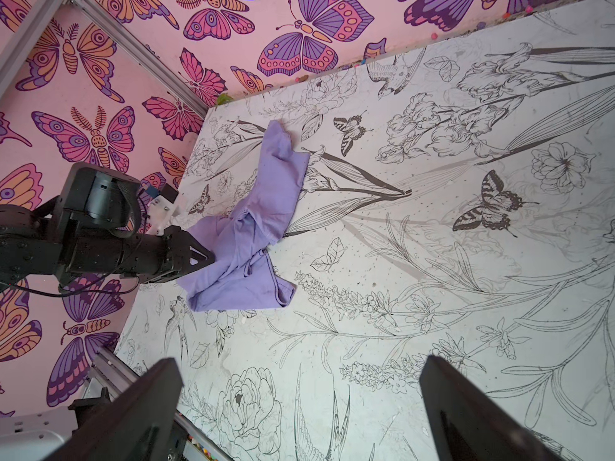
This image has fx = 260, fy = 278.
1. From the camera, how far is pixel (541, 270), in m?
0.297 m.
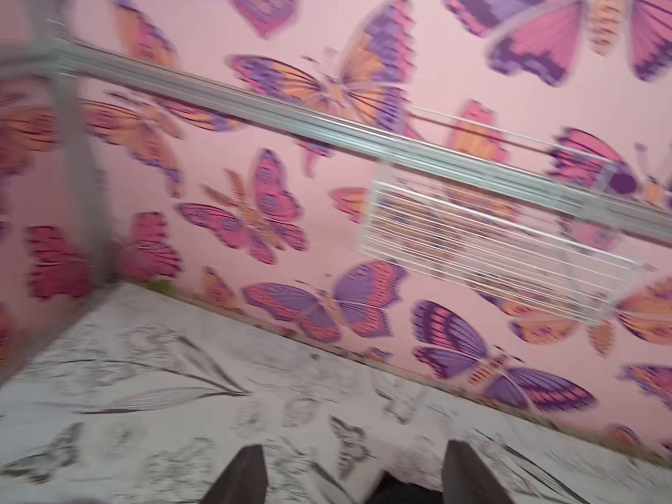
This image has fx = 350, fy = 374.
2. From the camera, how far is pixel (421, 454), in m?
0.564 m.
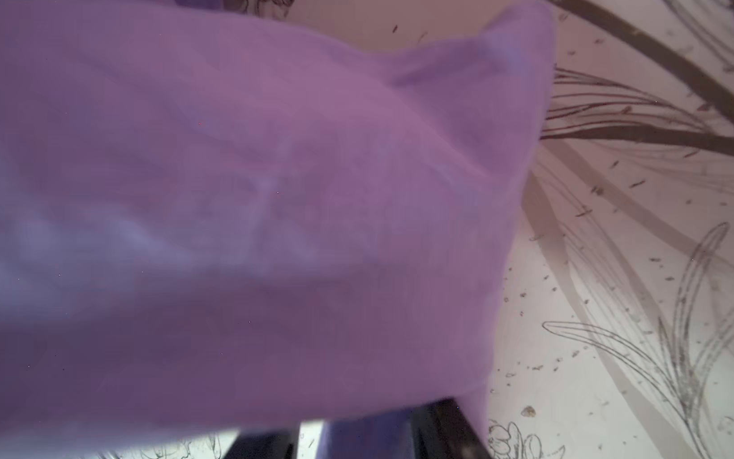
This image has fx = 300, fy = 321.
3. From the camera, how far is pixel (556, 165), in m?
0.129 m.
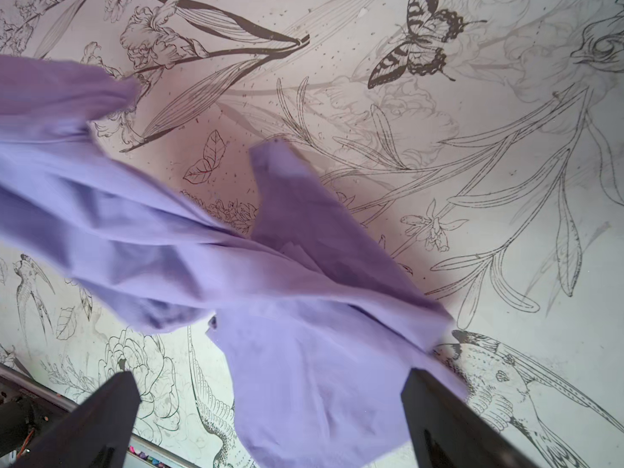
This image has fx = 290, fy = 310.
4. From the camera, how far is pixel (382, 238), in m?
0.260 m.
